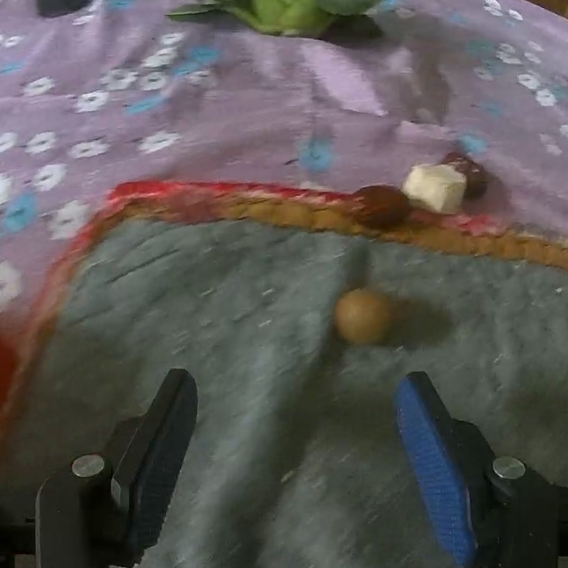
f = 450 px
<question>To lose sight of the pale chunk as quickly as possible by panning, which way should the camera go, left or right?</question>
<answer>Left.</answer>
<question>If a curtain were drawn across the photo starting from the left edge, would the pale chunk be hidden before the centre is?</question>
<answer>No.</answer>
